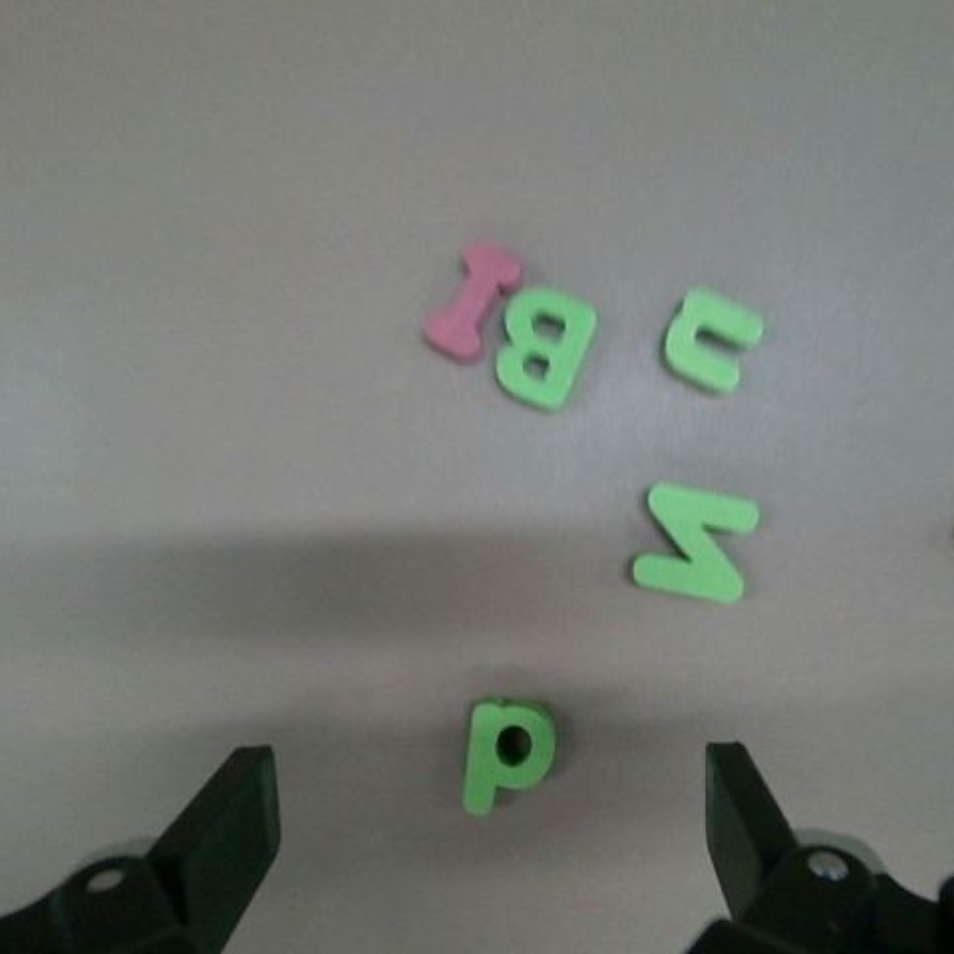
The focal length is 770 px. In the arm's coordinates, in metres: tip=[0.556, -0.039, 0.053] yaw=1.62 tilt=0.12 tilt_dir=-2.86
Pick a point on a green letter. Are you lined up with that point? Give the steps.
Green letter: at (559, 356)
Where the gripper would land: (509, 687)
Gap right in the picture ≈ 0.016 m
Gap up in the picture ≈ 0.094 m
Picture right, in the arm's axes = (cos(yaw), sin(yaw)) = (cos(1.62), sin(1.62)) = (-0.049, 0.999)
Picture up, in the arm's axes = (-sin(yaw), cos(yaw)) = (-0.999, -0.049)
Move = gap right · picture right + gap up · picture up = 0.016 · (-0.049, 0.999) + 0.094 · (-0.999, -0.049) = (-0.095, 0.011) m
Target = tip + move = (0.556, -0.039) + (-0.095, 0.011) = (0.461, -0.028) m
Distance to move = √((-0.095)² + 0.011²) = 0.096 m
Lined up (within 0.02 m)? 0.096 ≥ 0.02, so no
